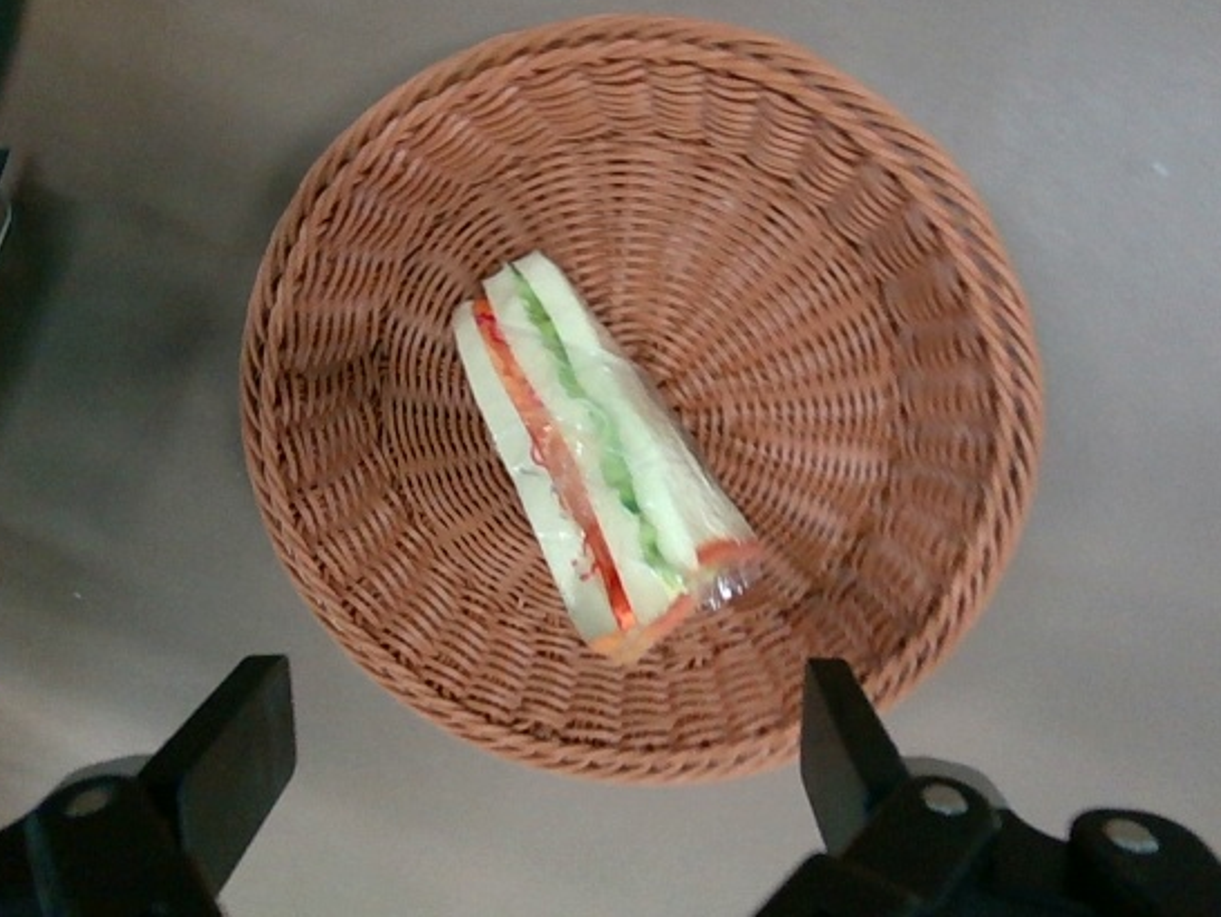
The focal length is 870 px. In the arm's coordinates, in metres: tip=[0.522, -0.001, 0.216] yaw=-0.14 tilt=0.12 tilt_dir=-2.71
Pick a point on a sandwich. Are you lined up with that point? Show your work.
Sandwich: pixel (595, 459)
Spot straight below the gripper: (613, 480)
Error right in the image ≈ -0.007 m
Error up in the image ≈ 0.004 m
Image right, in the arm's axes = (cos(yaw), sin(yaw)) = (cos(-0.14), sin(-0.14)) = (0.990, -0.140)
Image up, in the arm's axes = (-sin(yaw), cos(yaw)) = (0.140, 0.990)
Move = error right × image right + error up × image up = -0.007 × (0.990, -0.140) + 0.004 × (0.140, 0.990) = (-0.006, 0.005) m
Goal = tip + move = (0.522, -0.001) + (-0.006, 0.005) = (0.516, 0.004) m
Length of the move = √((-0.006)² + 0.005²) = 0.008 m
Lined up (within 0.02 m)? 0.008 < 0.02, so yes
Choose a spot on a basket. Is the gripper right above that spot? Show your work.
Basket: pixel (837, 269)
Spot straight below the gripper: (613, 480)
Error right in the image ≈ 0.078 m
Error up in the image ≈ 0.056 m
Image right, in the arm's axes = (cos(yaw), sin(yaw)) = (cos(-0.14), sin(-0.14)) = (0.990, -0.140)
Image up, in the arm's axes = (-sin(yaw), cos(yaw)) = (0.140, 0.990)
Move = error right × image right + error up × image up = 0.078 × (0.990, -0.140) + 0.056 × (0.140, 0.990) = (0.085, 0.045) m
Goal = tip + move = (0.522, -0.001) + (0.085, 0.045) = (0.607, 0.044) m
Length of the move = √(0.085² + 0.045²) = 0.096 m
Lined up (within 0.02 m)? 0.096 ≥ 0.02, so no
